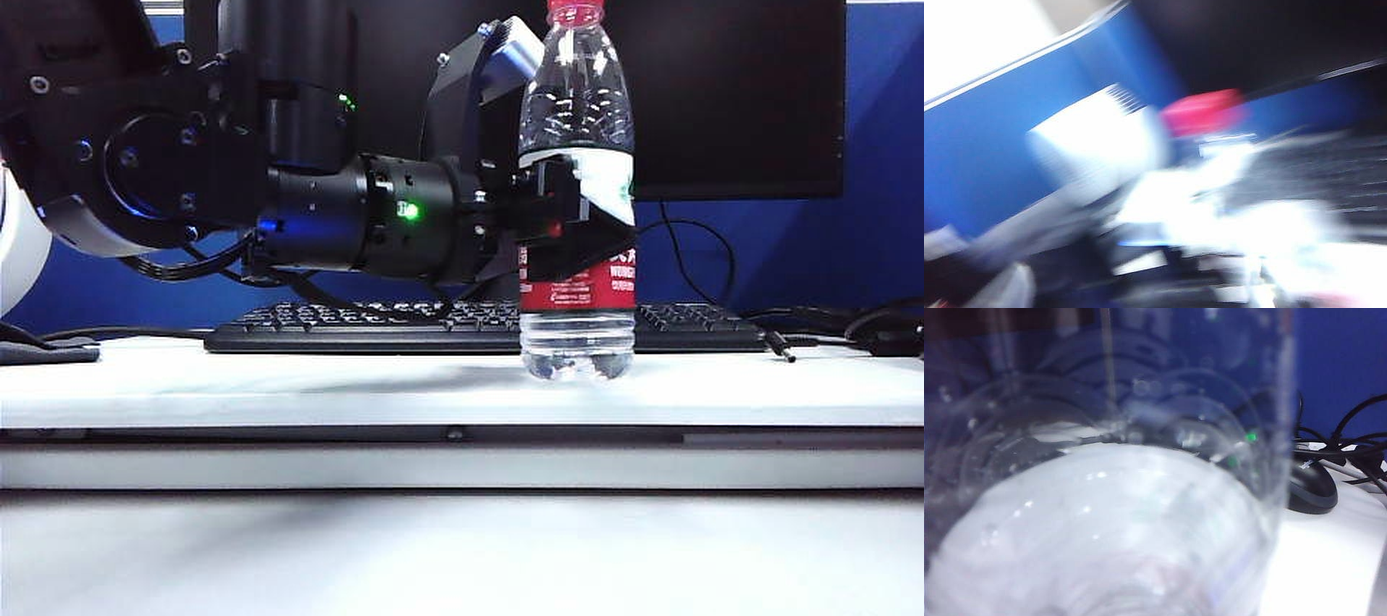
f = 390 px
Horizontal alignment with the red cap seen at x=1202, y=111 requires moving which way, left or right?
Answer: right
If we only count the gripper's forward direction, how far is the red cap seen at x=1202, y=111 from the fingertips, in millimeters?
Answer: approximately 136 mm
